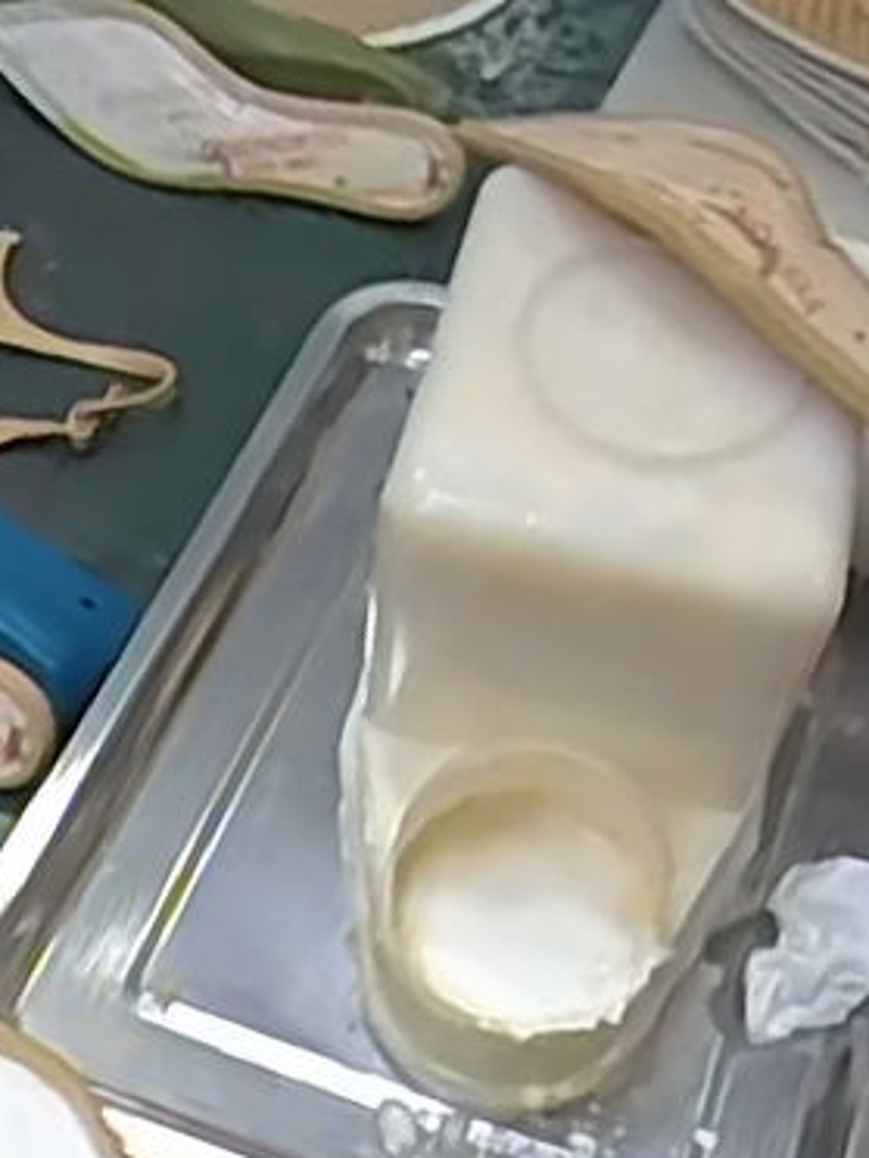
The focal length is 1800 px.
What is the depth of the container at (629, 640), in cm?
55.2
